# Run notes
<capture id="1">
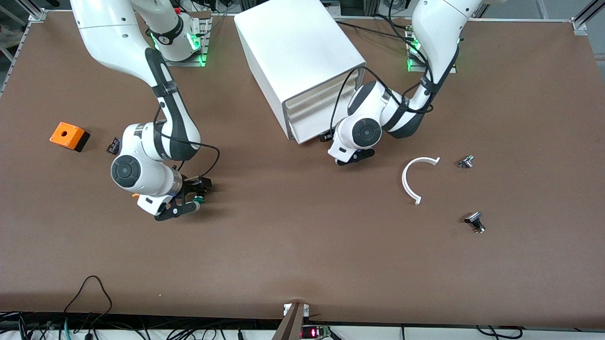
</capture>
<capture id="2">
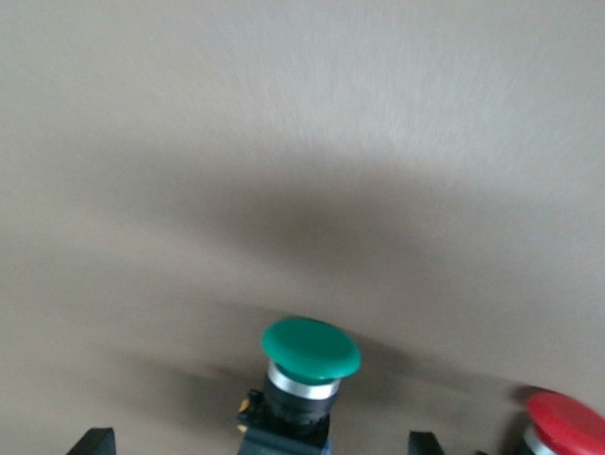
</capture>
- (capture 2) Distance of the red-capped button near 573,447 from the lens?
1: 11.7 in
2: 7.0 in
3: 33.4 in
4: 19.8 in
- 2
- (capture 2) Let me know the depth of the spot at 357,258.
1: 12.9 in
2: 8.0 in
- 2
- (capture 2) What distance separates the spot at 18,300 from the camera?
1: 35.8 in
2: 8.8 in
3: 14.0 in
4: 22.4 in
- 2
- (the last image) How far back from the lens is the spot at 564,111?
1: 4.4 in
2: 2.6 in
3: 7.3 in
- 3
